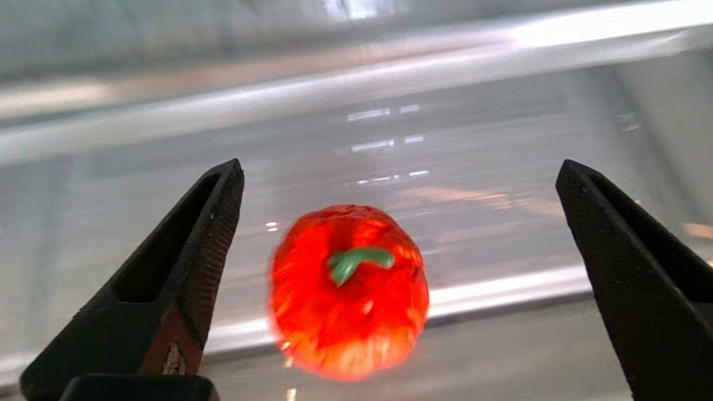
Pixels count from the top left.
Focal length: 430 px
The camera sees the spot at (360,240) at a depth of 0.197 metres.
Of the two, the spot at (347,231) and the spot at (456,395), the one nearest the camera is the spot at (347,231).
Of the spot at (389,260) and the spot at (483,336), the lower depth value goes to the spot at (389,260).
From the viewpoint of this photo, the spot at (364,287) is 0.192 metres away.
